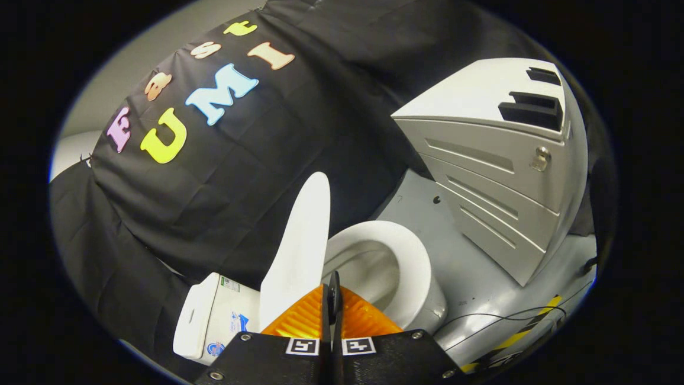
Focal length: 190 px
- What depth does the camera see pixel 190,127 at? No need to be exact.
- 77 cm
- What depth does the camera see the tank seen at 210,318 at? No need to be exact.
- 25 cm
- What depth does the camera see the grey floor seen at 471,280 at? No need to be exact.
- 49 cm
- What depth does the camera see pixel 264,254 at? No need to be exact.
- 102 cm
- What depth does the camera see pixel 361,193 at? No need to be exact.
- 119 cm
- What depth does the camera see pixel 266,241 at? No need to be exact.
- 102 cm
